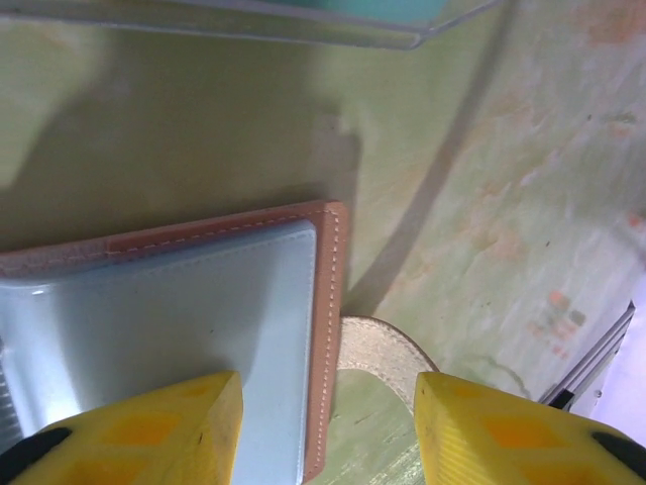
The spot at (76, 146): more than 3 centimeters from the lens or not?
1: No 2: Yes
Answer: 2
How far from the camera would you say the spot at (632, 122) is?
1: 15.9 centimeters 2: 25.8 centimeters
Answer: 2
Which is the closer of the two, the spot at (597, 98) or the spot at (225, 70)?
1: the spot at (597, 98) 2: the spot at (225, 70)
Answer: 2
